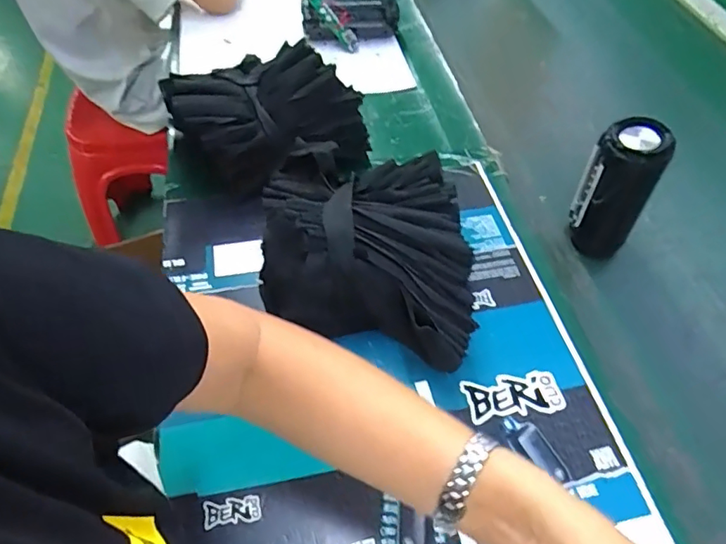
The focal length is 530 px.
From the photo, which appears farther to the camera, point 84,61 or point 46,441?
point 84,61

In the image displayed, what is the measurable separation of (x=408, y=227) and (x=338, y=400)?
0.554 ft

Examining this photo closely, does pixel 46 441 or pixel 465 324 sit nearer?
pixel 46 441

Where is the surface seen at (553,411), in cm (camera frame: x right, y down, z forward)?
(16.5, 12.1, 45.5)

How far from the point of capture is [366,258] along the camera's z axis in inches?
16.79

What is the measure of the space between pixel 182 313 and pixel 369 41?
0.605 meters

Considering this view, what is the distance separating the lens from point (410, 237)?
17.15 inches

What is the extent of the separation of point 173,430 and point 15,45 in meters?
1.474

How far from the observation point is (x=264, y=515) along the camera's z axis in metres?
0.401

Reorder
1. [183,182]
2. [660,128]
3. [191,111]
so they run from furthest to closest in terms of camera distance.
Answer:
[183,182]
[191,111]
[660,128]

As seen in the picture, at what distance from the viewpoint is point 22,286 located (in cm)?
21.4

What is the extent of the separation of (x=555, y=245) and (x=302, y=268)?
0.293 m

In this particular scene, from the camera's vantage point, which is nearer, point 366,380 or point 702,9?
point 366,380

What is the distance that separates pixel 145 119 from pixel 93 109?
0.096 metres

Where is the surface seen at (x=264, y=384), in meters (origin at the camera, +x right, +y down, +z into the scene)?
(-0.065, 0.074, 0.350)

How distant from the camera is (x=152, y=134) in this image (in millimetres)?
1040

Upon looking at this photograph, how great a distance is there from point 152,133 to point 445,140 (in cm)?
65.3

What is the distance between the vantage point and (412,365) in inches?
18.73

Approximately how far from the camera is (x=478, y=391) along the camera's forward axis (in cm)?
46.6

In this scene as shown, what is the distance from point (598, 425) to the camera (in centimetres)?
44.6

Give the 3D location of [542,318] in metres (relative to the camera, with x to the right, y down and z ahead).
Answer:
(0.174, 0.045, 0.513)

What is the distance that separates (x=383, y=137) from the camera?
66.4 cm

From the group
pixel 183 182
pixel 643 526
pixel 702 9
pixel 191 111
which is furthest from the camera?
pixel 702 9
